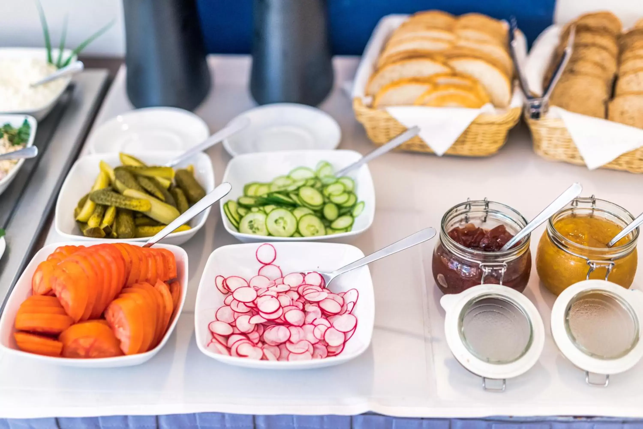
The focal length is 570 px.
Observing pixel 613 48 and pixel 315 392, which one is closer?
pixel 315 392

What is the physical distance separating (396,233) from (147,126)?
0.69 meters

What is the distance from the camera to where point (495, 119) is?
3.84 ft

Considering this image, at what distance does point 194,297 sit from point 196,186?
253mm

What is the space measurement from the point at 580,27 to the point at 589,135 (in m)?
0.43

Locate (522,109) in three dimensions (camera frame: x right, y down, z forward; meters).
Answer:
(0.46, -0.24, 1.29)

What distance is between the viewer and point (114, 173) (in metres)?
1.12

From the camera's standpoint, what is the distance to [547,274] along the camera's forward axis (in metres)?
0.94

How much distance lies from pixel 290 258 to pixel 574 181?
2.16 ft

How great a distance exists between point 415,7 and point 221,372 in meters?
1.16

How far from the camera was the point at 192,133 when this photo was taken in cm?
137

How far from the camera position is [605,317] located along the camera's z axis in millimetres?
826

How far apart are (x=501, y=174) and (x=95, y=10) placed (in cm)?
124

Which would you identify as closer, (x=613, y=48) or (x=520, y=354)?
(x=520, y=354)

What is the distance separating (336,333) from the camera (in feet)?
2.80

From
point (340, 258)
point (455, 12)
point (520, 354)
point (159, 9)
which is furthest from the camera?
point (455, 12)

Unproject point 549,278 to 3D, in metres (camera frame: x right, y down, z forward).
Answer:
(0.38, 0.11, 0.94)

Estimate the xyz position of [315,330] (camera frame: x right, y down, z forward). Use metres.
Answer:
(-0.01, 0.18, 0.86)

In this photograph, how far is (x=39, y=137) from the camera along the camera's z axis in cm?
137

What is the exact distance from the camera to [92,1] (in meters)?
1.64

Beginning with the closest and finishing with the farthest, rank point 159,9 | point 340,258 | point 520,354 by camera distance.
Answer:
point 520,354 < point 340,258 < point 159,9

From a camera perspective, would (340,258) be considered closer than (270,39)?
Yes

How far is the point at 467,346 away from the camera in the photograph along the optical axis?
80 centimetres
